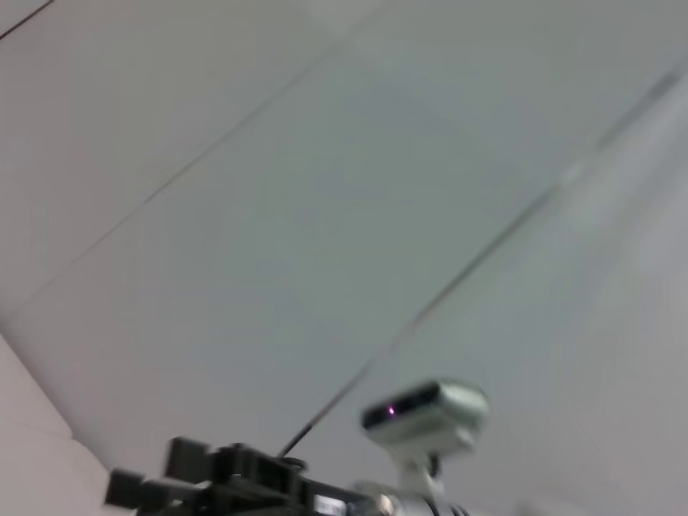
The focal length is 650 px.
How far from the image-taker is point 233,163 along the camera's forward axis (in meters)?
0.920

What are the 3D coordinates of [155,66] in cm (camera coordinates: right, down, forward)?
(-27.2, -29.4, 98.8)

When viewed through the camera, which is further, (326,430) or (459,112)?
(459,112)

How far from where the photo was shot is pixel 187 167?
927 millimetres

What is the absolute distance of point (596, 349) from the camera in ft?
2.574

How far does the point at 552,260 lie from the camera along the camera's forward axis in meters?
0.829

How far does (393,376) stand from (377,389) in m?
0.025

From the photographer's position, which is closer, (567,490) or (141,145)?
(567,490)

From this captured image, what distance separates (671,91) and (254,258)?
0.608 metres

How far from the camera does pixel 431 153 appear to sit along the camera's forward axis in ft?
2.939

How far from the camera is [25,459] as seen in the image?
23.55 inches

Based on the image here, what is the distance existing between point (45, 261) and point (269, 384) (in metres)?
0.358

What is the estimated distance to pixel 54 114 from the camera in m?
0.973

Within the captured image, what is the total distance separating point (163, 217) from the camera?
90.2 centimetres

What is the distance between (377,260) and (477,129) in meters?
0.236

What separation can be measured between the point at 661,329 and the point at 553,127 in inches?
11.78

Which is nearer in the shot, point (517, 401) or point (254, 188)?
point (517, 401)

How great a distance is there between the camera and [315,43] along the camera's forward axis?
38.39 inches

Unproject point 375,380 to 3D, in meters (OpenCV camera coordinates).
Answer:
(0.047, 0.142, 0.787)

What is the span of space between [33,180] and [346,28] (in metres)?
0.503

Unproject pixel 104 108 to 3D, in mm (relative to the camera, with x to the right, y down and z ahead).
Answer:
(-341, -227, 970)
